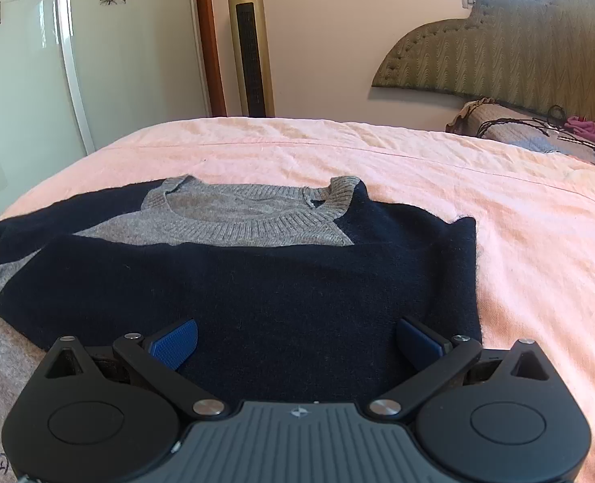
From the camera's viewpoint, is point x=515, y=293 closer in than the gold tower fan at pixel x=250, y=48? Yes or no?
Yes.
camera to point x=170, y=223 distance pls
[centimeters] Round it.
22 cm.
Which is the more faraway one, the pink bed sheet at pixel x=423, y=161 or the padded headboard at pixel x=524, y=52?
The padded headboard.
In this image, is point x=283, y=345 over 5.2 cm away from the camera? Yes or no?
Yes.
